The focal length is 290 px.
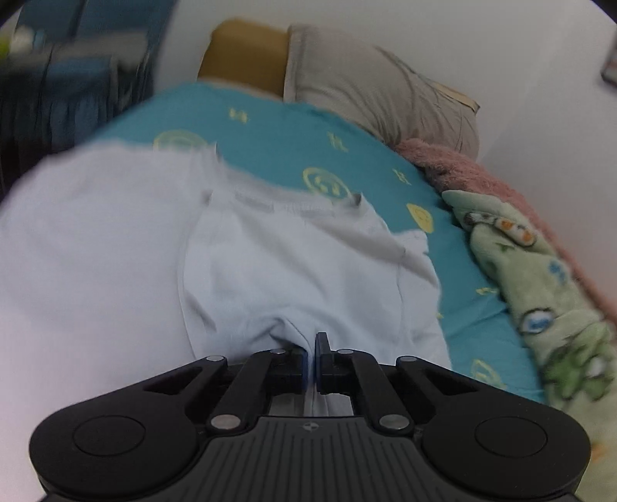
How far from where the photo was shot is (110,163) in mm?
194

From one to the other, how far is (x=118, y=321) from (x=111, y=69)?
0.662 metres

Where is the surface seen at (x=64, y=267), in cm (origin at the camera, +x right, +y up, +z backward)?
(-15.7, 0.2, -13.4)

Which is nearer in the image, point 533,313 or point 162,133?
point 162,133

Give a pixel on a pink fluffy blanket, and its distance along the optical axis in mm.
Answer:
[463,170], 577 mm

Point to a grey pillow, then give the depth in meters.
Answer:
[382, 89], 0.610 meters

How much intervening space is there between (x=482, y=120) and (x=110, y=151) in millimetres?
1158

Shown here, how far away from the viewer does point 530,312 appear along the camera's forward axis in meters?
0.366

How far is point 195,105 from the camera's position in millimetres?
399

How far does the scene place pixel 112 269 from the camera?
15.3cm

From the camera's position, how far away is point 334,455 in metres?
0.050

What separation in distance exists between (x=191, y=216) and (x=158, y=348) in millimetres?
103

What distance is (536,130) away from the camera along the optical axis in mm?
722

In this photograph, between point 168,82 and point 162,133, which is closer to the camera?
point 162,133

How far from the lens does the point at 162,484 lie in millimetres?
37

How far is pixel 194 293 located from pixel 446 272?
342 millimetres

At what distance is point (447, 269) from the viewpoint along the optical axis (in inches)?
15.18

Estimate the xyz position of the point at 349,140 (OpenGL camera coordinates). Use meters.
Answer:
(0.078, 0.265, -0.541)

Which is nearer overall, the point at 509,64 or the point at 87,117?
the point at 87,117
